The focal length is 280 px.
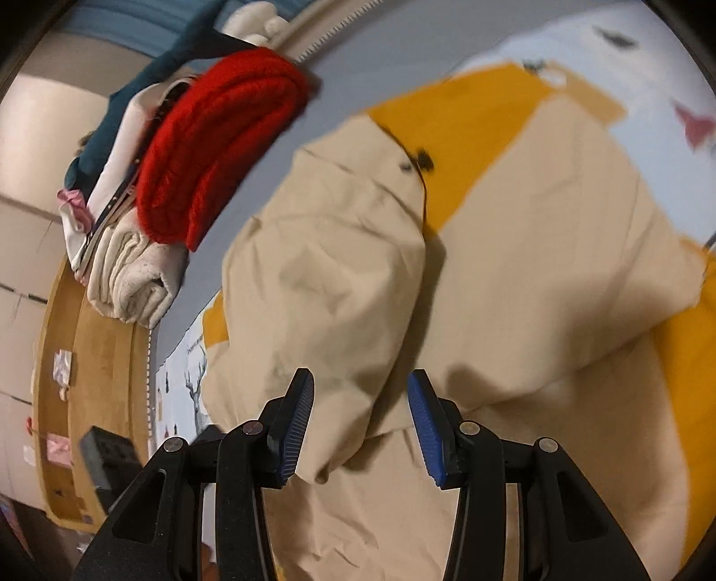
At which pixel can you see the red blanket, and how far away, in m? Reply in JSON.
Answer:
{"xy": [215, 148], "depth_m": 0.484}

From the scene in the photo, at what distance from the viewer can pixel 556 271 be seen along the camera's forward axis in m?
0.14

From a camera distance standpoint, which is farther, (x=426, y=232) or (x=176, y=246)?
(x=176, y=246)

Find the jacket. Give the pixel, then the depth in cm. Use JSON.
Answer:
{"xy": [537, 250], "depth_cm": 15.0}

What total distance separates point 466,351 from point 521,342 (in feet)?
0.12

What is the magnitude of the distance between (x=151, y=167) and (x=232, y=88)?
25.3 centimetres

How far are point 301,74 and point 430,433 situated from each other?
25.53 inches

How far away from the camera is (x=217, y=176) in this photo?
545mm

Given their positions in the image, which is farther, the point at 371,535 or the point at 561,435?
the point at 371,535

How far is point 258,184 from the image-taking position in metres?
0.51

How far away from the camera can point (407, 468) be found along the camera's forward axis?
169mm

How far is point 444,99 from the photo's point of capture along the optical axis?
0.22 meters

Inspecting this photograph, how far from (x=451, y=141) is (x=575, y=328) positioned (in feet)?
0.60

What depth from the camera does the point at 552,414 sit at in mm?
121

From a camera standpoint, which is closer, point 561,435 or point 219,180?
point 561,435

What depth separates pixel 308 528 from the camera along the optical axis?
0.21 m

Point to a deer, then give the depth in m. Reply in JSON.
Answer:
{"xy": [196, 397], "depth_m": 0.491}

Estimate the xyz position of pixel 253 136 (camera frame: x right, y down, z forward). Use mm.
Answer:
(-233, -366, 494)

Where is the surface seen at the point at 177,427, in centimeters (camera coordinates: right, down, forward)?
(-48.2, 33.3, 56.1)

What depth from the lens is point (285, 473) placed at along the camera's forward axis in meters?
0.07
